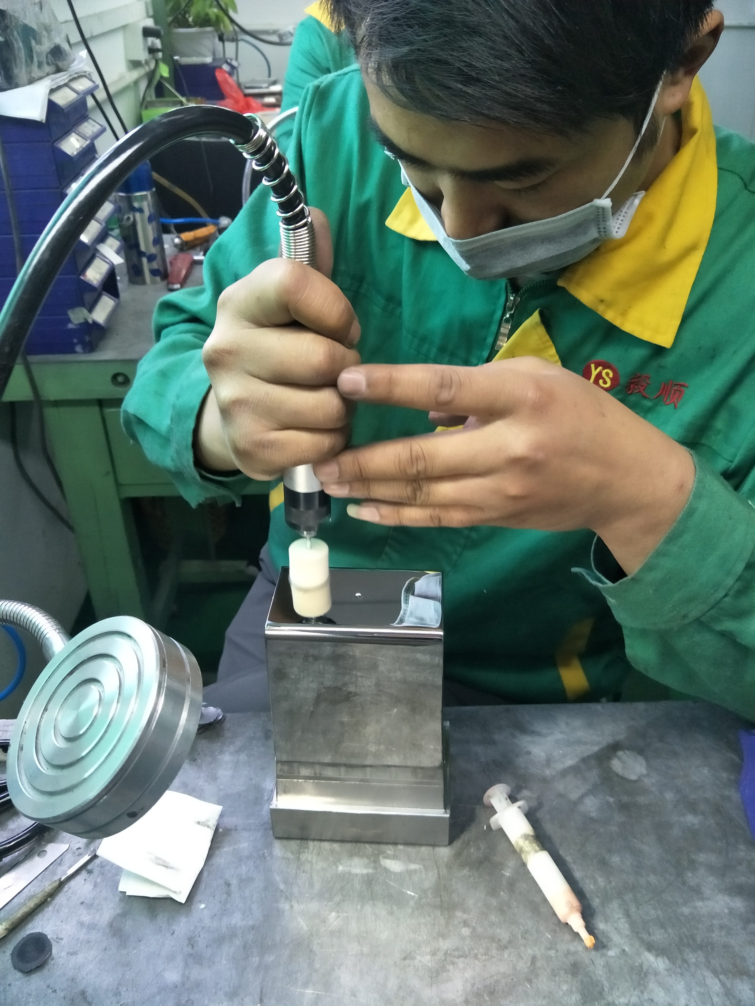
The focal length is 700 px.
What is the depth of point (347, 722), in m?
0.380
